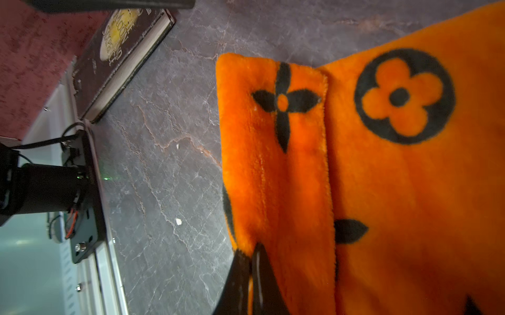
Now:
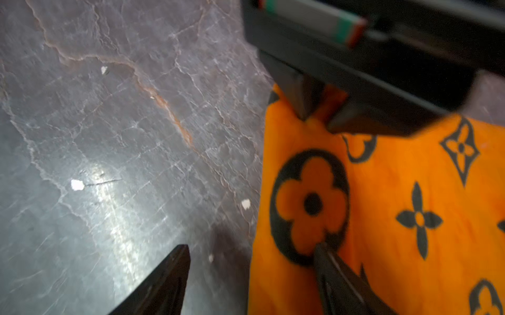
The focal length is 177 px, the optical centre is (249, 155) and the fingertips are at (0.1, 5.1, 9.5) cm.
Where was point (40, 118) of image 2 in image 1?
[160, 186]
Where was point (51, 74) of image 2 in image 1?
[159, 160]
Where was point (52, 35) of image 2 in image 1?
[156, 138]
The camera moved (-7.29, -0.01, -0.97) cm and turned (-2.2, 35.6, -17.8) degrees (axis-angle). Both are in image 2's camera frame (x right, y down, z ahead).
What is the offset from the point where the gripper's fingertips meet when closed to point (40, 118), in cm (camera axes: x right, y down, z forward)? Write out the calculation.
In image 1: (160, 186)
Lens distortion: small
With the camera's turn undone = (160, 186) rotated by (2.2, -35.6, 17.8) degrees = (-98, 121)
Shift in x = -98 - 40 = -138 px
Pixels from centre = -98 - 249 = -347 px
Depth = (focal length × move right - pixels from centre × move ahead) / shift = (177 × (-7.29) - (-347) × (-0.97)) / (-138) = (-1290.33 - 336.59) / (-138) = -1626.92 / (-138) = 11.8 cm
Right of the camera ≈ -14.0 cm
Down from the camera ≈ -2.3 cm
Offset = (right, down, depth) - fingertips = (-14.0, -2.3, 11.8) - (0.1, 5.1, 9.5) = (-14.1, -7.4, 2.3) cm
Between the fingers? no
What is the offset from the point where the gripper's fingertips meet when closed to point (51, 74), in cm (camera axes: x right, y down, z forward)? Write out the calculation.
In image 1: (159, 160)
Lens distortion: small
With the camera's turn undone = (159, 160) rotated by (2.2, -35.6, 17.8) degrees = (-81, 73)
Shift in x = -81 - 51 = -132 px
Pixels from centre = -81 - 249 = -330 px
Depth = (focal length × move right - pixels from centre × move ahead) / shift = (177 × (-7.29) - (-330) × (-0.97)) / (-132) = (-1290.33 - 320.1) / (-132) = -1610.43 / (-132) = 12.2 cm
Right of the camera ≈ -13.7 cm
Down from the camera ≈ -5.3 cm
Offset = (right, down, depth) - fingertips = (-13.7, -5.3, 12.2) - (0.1, 5.1, 9.5) = (-13.8, -10.4, 2.7) cm
Between the fingers? no
